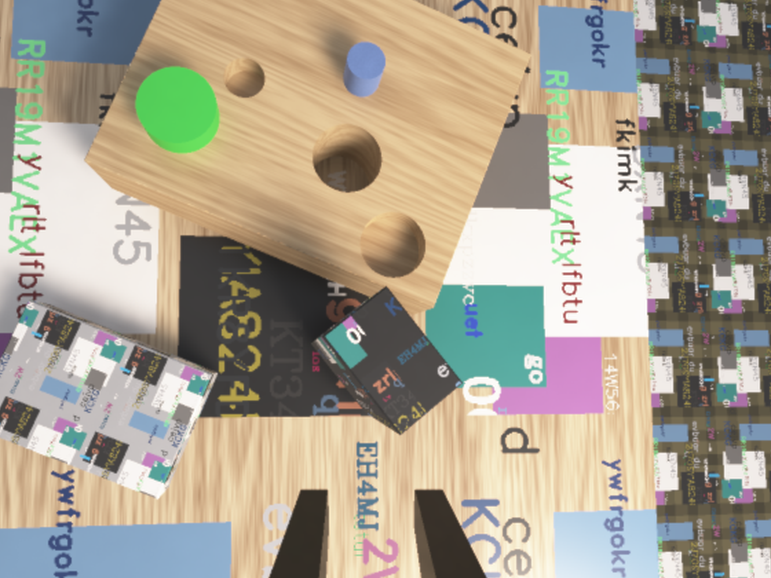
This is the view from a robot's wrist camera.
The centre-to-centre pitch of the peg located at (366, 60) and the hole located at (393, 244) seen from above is 9.6 centimetres.
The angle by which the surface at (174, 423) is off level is 0°.
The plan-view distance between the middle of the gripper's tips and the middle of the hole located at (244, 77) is 19.3 centimetres.
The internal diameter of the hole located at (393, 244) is 3.7 centimetres.
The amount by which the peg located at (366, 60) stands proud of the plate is 1.9 centimetres.
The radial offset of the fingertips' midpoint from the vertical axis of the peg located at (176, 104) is 18.1 centimetres.
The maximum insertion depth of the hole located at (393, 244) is 1.5 centimetres.
